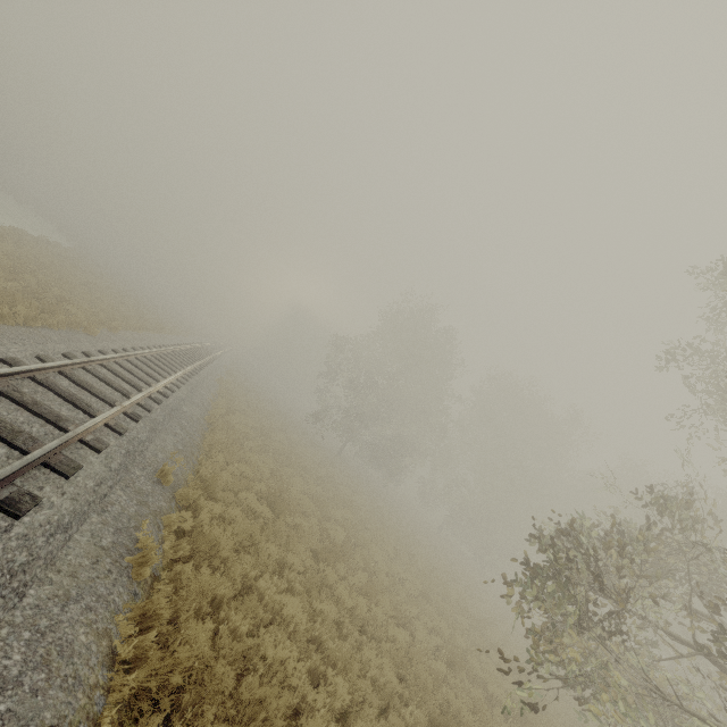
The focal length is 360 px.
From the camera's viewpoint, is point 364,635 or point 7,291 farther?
point 7,291

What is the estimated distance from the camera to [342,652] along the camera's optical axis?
6801 mm

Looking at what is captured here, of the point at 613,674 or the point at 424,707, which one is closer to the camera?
the point at 613,674

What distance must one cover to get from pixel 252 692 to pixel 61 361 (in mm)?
7710

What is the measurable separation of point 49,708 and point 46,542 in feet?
5.81

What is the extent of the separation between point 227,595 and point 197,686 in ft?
6.74

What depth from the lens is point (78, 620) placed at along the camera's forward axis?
3721mm

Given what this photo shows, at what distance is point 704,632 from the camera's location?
6.93m

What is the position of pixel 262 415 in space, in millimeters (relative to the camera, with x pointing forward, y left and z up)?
(25312, 7000, -3599)

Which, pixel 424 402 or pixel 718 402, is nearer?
pixel 718 402

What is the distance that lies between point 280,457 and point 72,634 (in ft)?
47.8

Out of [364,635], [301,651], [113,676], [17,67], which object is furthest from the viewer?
[17,67]

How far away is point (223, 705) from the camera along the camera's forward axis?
4.13 meters

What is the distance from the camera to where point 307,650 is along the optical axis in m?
6.63

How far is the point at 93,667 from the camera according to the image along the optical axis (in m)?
3.52

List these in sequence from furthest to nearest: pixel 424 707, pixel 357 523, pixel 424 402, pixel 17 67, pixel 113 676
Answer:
pixel 17 67, pixel 424 402, pixel 357 523, pixel 424 707, pixel 113 676

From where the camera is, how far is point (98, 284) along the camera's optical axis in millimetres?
25859

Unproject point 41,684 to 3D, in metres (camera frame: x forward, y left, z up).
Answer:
(3.03, 2.69, -2.68)

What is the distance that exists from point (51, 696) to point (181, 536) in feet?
13.6

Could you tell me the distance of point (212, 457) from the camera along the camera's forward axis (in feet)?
38.1

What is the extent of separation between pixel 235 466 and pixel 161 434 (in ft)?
10.0

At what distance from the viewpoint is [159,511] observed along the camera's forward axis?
6.48 metres
